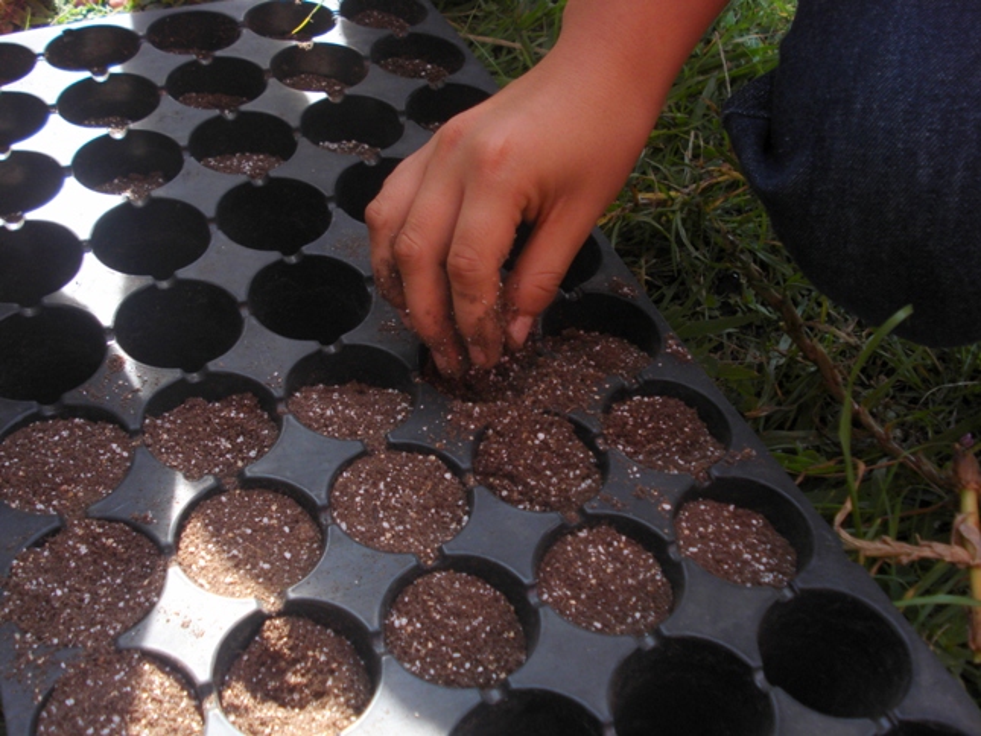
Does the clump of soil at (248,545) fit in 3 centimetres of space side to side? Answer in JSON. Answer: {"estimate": false}
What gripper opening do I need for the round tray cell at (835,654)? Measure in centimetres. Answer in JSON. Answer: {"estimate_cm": 4.8}
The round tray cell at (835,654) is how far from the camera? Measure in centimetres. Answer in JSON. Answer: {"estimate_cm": 43.3}
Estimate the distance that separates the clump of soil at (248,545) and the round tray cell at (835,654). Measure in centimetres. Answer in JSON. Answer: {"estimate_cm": 18.4}
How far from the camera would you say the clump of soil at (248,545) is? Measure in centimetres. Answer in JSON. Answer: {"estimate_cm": 43.4}
